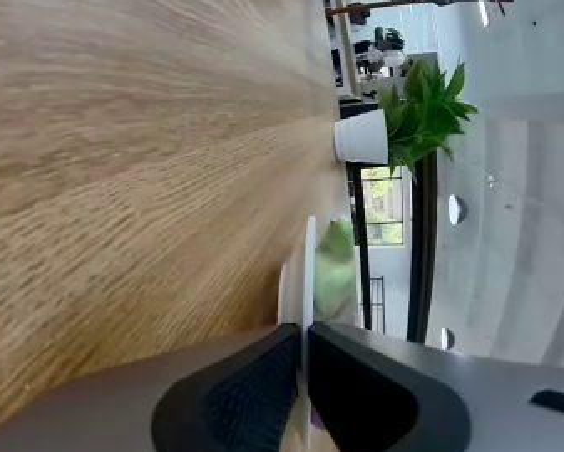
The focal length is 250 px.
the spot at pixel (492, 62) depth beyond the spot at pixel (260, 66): 3.025 m
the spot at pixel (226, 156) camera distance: 0.120 m
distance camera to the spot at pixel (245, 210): 0.137 m
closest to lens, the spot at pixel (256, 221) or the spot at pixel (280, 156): the spot at pixel (256, 221)
